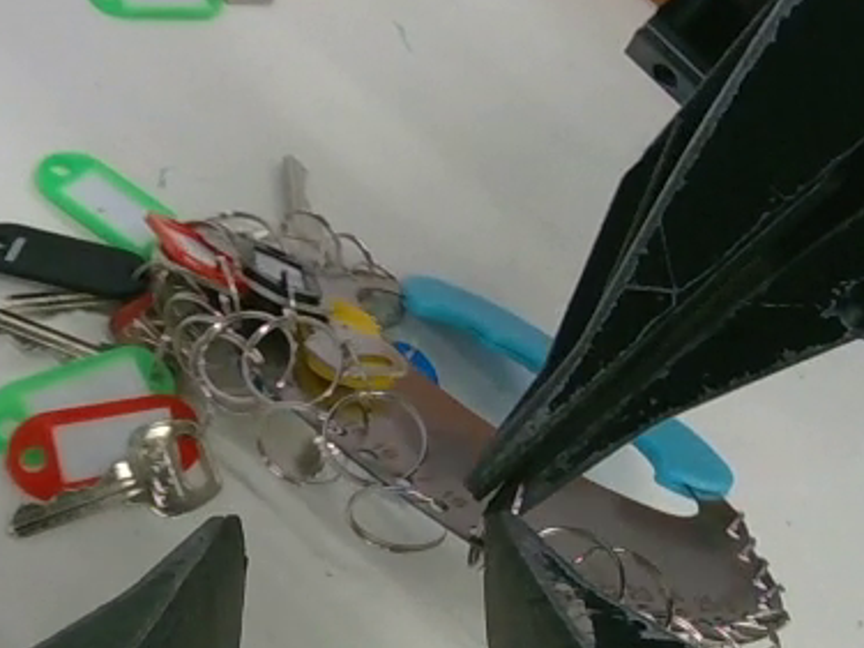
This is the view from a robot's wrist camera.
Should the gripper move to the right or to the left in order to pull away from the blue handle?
Left.
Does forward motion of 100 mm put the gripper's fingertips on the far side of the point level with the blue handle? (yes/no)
Yes.
